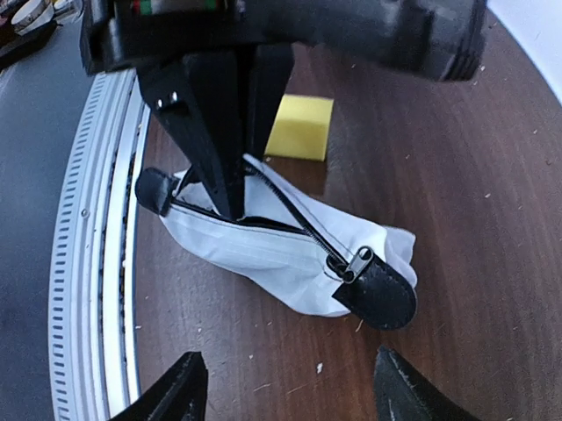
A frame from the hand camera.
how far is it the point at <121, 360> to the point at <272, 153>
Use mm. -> About 281 millimeters
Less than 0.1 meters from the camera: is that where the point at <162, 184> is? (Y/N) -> N
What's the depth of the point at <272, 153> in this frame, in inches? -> About 13.0 inches
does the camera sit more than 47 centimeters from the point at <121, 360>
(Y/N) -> N
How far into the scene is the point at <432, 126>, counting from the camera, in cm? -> About 34.1 centimeters
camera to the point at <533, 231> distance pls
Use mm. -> About 282 millimeters
